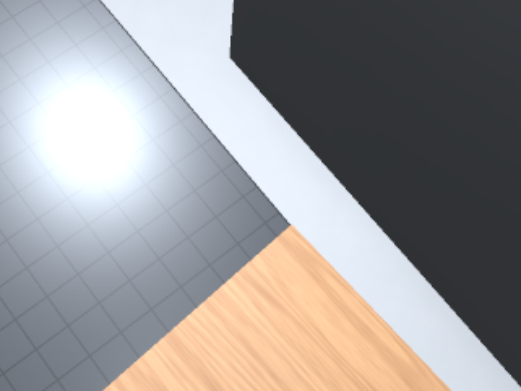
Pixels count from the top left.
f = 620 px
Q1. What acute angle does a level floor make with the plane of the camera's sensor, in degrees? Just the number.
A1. 20

